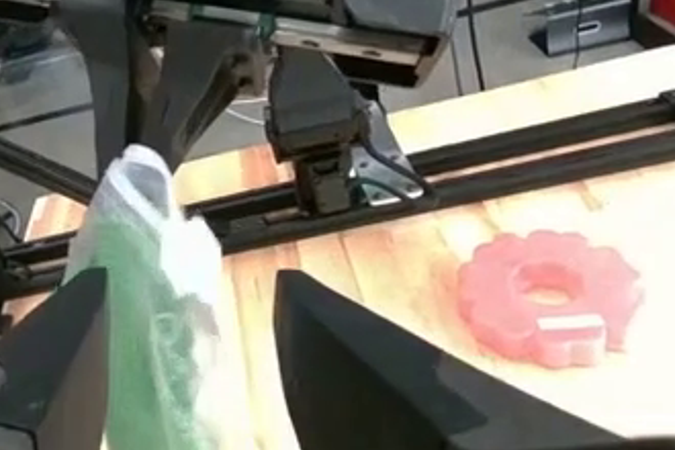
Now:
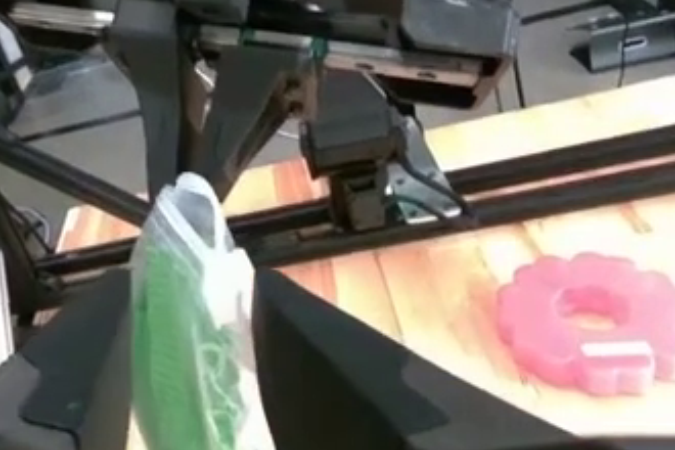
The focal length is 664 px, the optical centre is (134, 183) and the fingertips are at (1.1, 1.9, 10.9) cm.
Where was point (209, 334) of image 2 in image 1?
[167, 304]
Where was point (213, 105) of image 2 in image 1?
[162, 78]
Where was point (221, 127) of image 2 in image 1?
[170, 100]
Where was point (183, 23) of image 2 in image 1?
out of view
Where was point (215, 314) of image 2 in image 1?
[175, 284]
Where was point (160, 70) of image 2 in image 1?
[109, 42]
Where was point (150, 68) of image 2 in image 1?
[99, 40]
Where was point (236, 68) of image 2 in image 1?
[183, 41]
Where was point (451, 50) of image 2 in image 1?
[391, 27]
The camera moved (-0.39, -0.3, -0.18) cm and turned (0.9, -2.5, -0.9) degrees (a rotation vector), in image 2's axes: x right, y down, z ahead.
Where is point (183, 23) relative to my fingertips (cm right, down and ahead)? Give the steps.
Match in image 1: out of view, so can't triangulate
Estimated depth ≈ 22.3 cm
Right of the camera = (x - centre x) * depth / focal length = (183 - 134) * 22.3 / 664 = 1.6 cm
Down from the camera = (y - centre y) * depth / focal length = (23 - 183) * 22.3 / 664 = -5.4 cm
From the fingertips = (right, down, depth) - fingertips = (1.6, -5.4, 22.3) - (1.1, 1.9, 10.9) = (0.5, -7.3, 11.4) cm
Between the fingers? no
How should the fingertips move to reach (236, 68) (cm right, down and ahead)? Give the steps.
Match in image 1: (183, 41)
Lens distortion: small, but the point shifts too little to triangulate reliably
Estimated depth ≈ 22.0 cm
Right of the camera = (x - centre x) * depth / focal length = (236 - 134) * 22.0 / 664 = 3.4 cm
Down from the camera = (y - centre y) * depth / focal length = (68 - 183) * 22.0 / 664 = -3.8 cm
From the fingertips = (right, down, depth) - fingertips = (3.4, -3.8, 22.0) - (1.1, 1.9, 10.9) = (2.3, -5.7, 11.1) cm
Between the fingers? no
